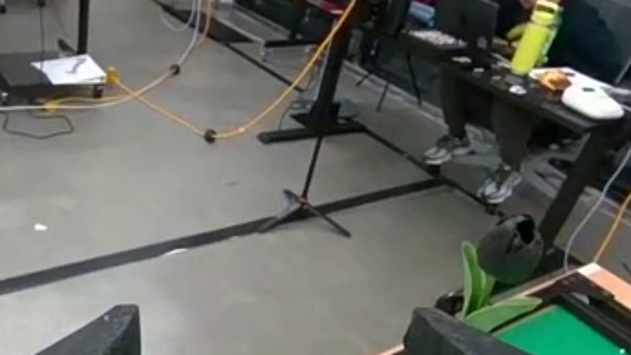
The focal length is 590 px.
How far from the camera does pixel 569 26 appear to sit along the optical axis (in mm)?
2858

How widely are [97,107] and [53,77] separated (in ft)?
0.878

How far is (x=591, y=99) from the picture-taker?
7.034 feet

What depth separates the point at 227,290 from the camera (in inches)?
80.82

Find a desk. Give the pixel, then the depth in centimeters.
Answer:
(555, 107), 211.3 centimeters

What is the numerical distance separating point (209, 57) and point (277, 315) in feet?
8.479

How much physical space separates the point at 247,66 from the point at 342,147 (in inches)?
46.74

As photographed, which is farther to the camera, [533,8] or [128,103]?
[128,103]

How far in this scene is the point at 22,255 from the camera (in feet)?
6.351

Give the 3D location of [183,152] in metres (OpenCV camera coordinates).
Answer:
(-0.650, -0.122, 2.866)

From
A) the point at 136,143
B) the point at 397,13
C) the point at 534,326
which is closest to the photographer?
the point at 534,326

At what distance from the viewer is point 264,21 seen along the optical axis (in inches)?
199.33

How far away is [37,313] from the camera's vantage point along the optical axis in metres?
1.714

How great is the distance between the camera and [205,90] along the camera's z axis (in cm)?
360.1

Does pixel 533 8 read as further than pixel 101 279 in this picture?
Yes

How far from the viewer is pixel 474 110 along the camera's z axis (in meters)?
3.093

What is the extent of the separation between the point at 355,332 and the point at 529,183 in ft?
5.474

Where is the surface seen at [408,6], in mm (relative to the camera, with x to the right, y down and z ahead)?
(355, -674, 2502)
